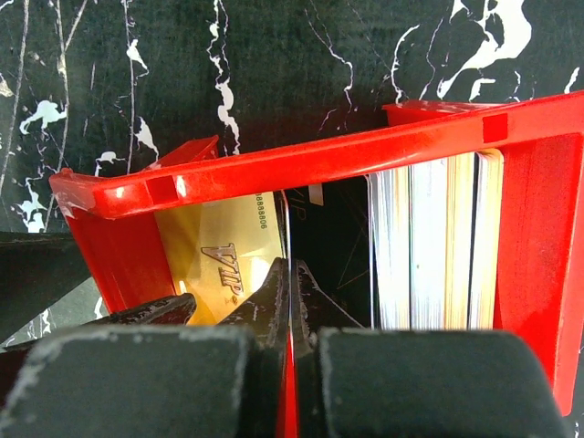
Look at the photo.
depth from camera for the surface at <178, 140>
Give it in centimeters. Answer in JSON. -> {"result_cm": 16.4}
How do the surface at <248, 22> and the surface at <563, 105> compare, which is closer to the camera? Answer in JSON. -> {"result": "surface at <563, 105>"}
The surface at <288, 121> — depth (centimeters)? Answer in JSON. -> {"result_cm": 16.5}
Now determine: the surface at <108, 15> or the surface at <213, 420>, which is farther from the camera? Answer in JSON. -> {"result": "surface at <108, 15>"}
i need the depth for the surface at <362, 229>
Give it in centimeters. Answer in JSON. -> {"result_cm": 13.6}
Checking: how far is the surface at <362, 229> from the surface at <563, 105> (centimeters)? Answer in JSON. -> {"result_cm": 7.1}
